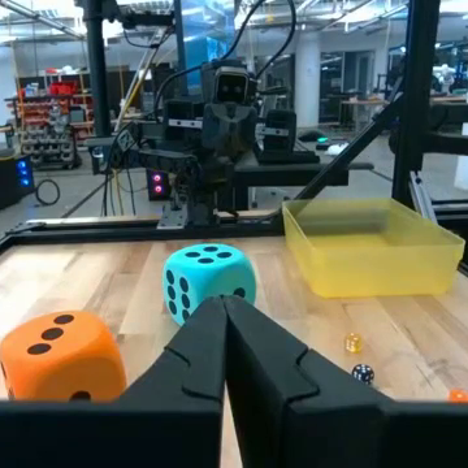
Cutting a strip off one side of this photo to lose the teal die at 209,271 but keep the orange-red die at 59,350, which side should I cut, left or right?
Right.

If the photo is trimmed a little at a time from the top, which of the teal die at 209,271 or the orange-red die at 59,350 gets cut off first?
The teal die.

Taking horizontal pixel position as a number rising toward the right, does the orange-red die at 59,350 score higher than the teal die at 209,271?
No.

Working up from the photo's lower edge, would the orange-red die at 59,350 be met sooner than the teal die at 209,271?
Yes.

